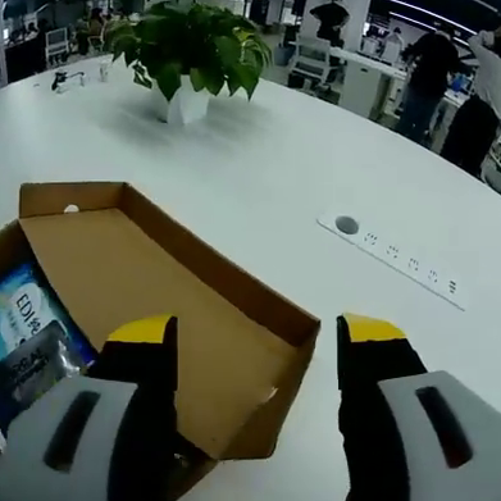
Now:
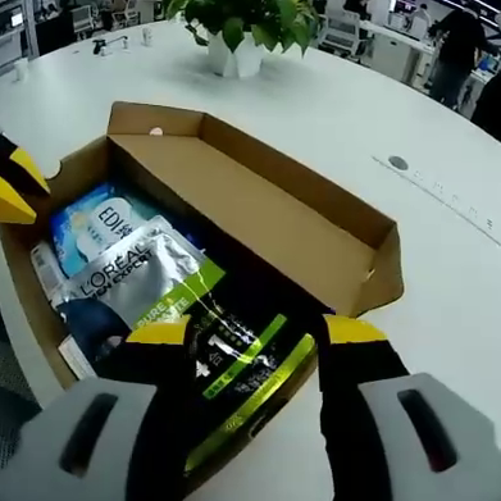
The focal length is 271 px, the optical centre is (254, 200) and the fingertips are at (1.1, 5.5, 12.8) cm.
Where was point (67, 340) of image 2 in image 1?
out of view
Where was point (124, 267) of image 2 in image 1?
[28, 368]
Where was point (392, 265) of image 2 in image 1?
[294, 390]
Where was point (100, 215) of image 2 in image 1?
[18, 302]
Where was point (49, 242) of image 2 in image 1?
out of view
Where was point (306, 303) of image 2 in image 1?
[178, 438]
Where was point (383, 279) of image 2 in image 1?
[275, 412]
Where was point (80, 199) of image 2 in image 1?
[4, 278]
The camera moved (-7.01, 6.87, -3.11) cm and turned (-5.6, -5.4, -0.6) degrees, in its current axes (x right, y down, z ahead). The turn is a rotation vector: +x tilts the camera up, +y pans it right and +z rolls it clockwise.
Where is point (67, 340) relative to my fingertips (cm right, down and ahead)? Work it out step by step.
Same point in image 1: out of view, so can't triangulate
Depth ≈ 13.6 cm
Right of the camera ≈ -13.1 cm
Down from the camera ≈ 9.8 cm
Offset = (right, down, depth) - fingertips = (-13.1, 9.8, 13.6) - (1.1, 5.5, 12.8) = (-14.2, 4.3, 0.8) cm
Between the fingers? no
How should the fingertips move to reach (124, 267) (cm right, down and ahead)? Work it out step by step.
Same point in image 1: (28, 368)
Lens distortion: too large to triangulate
Depth ≈ 18.4 cm
Right of the camera ≈ -9.8 cm
Down from the camera ≈ 5.1 cm
Offset = (right, down, depth) - fingertips = (-9.8, 5.1, 18.4) - (1.1, 5.5, 12.8) = (-10.9, -0.4, 5.6) cm
Between the fingers? no
